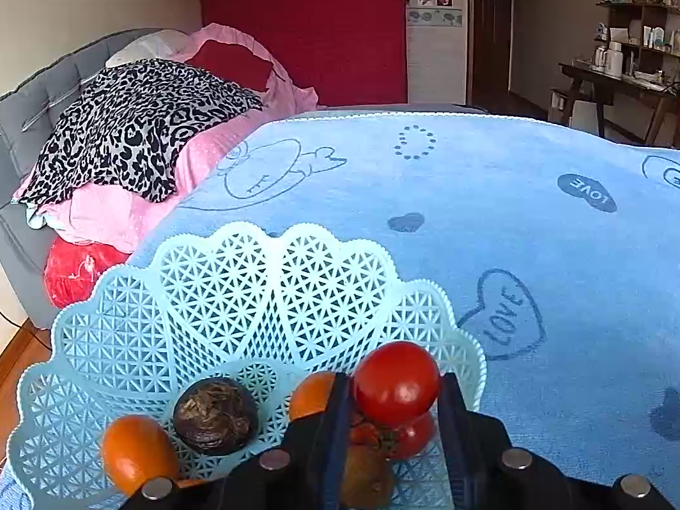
Estimate how far from the lens the dark round fruit @ (216, 412) is. I need it in mm.

157mm

Who's farther from the camera here, the red tomato @ (397, 378) or the basket?

the basket

Please check if the red tomato @ (397, 378)'s width goes beyond 10mm.

yes

